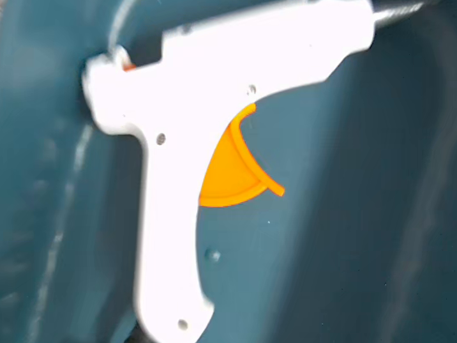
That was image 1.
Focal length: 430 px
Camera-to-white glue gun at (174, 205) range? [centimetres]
About 16.1cm
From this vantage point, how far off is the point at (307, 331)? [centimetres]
About 17.3cm
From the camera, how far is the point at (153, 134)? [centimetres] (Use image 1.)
About 16.0cm
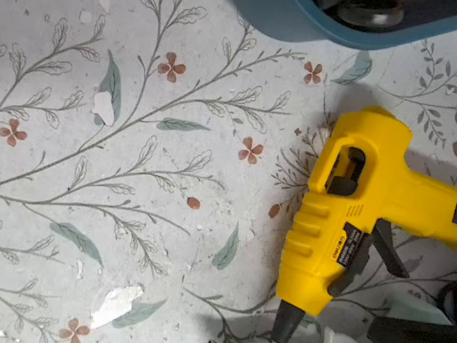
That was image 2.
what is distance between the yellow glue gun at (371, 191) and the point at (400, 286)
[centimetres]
About 8.1cm
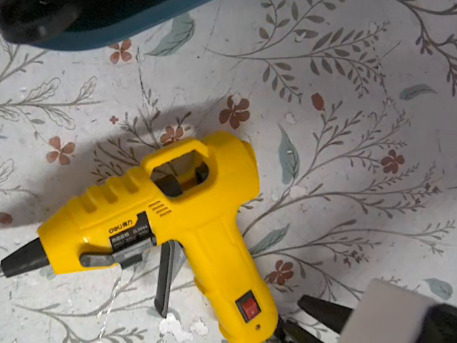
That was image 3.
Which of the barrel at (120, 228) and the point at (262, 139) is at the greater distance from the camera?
The point at (262, 139)
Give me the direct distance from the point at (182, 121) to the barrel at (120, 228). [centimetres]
About 5.9cm
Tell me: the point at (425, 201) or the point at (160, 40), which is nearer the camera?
The point at (160, 40)
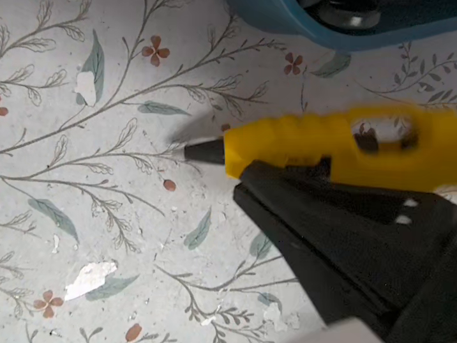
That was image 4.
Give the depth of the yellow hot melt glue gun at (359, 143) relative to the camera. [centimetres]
About 21.8cm
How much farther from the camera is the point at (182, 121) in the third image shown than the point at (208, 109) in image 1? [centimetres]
5.6cm
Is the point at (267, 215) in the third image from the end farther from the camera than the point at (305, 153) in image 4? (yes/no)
Yes
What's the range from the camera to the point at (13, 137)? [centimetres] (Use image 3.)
About 18.4cm
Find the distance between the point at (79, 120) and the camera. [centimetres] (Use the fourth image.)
About 20.6cm
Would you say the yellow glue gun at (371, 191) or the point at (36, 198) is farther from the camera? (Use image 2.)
The yellow glue gun at (371, 191)
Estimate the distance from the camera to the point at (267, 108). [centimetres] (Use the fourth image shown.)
About 25.3cm
